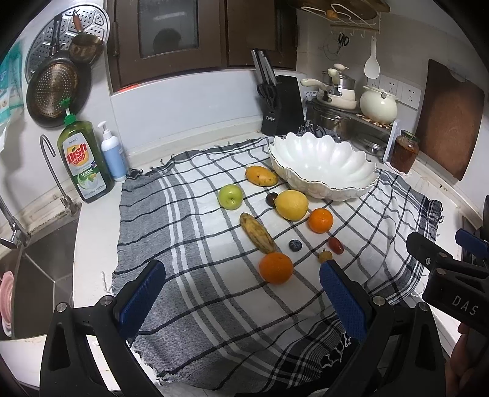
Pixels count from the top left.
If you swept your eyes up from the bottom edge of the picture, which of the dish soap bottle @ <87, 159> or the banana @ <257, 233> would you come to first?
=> the banana
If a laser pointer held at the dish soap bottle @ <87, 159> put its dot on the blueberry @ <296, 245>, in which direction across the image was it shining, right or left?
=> right
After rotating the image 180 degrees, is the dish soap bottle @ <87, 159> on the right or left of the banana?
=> right
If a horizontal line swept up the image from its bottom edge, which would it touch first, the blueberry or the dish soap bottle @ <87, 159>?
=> the blueberry
